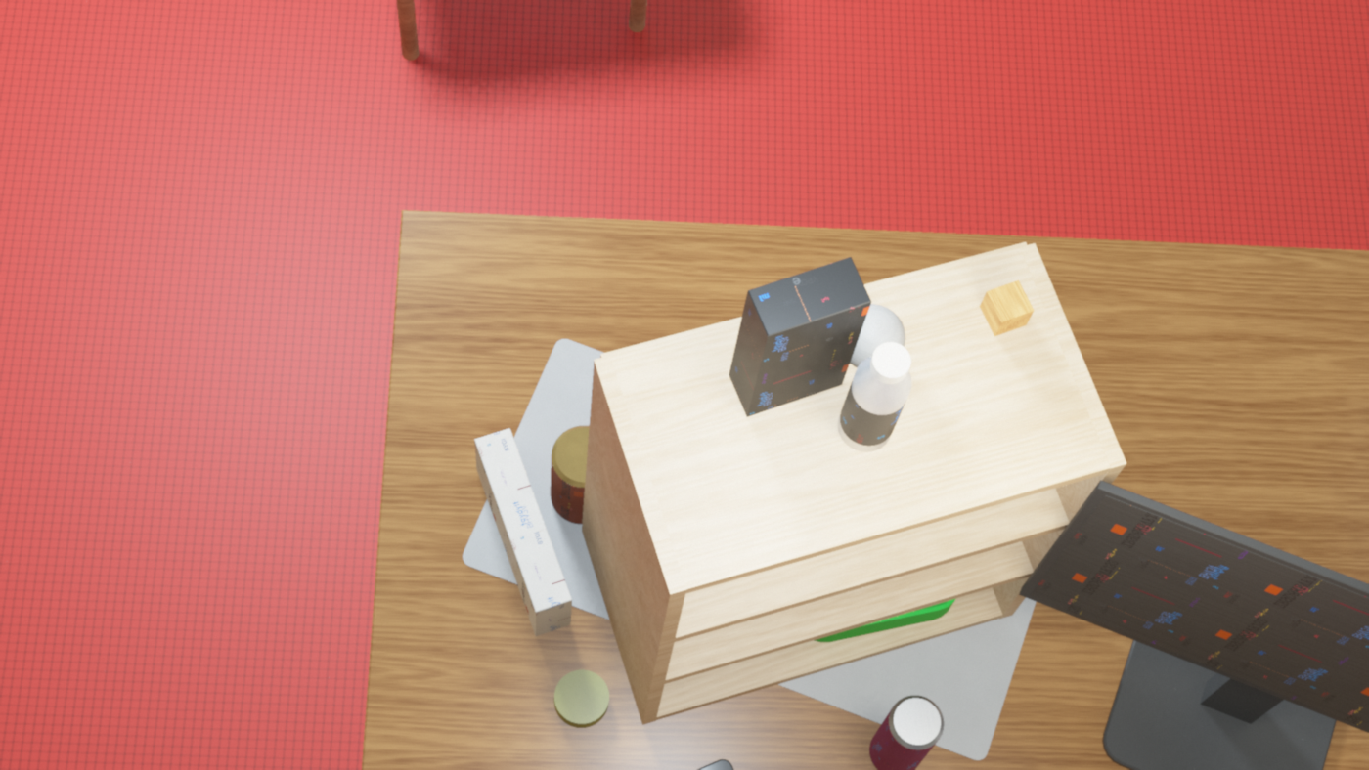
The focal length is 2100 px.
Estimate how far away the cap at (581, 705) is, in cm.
210.0
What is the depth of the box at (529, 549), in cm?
212.0
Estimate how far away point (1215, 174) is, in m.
3.485
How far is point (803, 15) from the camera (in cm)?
354.9
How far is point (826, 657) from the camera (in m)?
2.138
